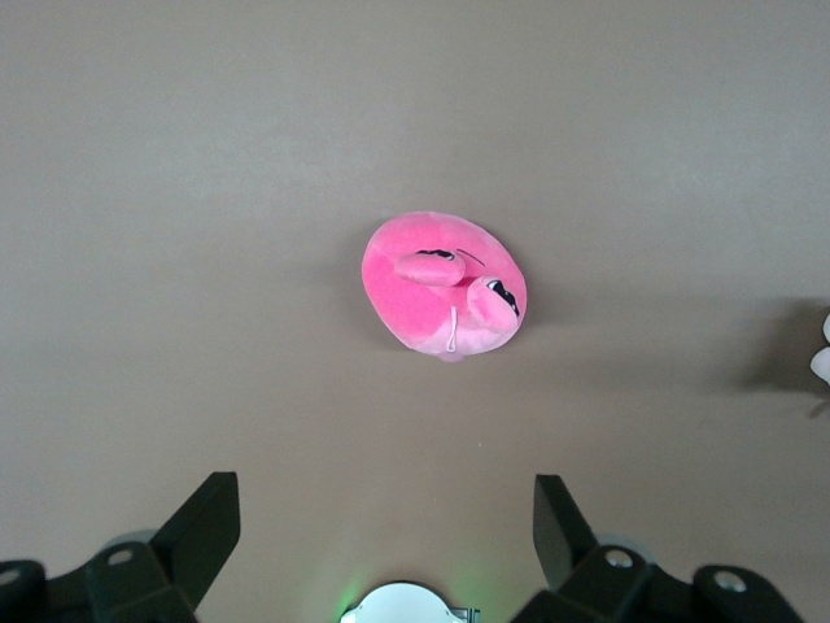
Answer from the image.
Teleop check — nudging the hand 20 inches forward, would it still be short of the toy at x=442, y=282?
Answer: No
Based on the wrist camera, what up or down move of the end effector aligns it with the toy at x=442, y=282 (inches)? Number only. Use signs: + is down.
Answer: -2.7
The gripper needs to line up with the toy at x=442, y=282; what side-to-side move does that take (inches)? Number only. Use signs: + is right.
Answer: +1.2
